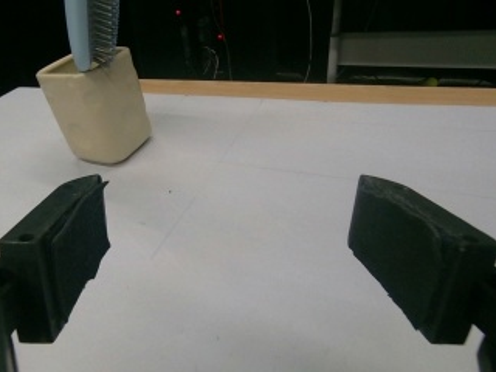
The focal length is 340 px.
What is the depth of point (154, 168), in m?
0.364
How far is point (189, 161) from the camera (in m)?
0.363
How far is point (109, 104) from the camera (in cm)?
34.0
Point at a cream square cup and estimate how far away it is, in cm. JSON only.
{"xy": [95, 98], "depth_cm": 32.9}
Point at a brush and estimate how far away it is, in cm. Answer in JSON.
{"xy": [95, 45], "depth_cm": 29.8}
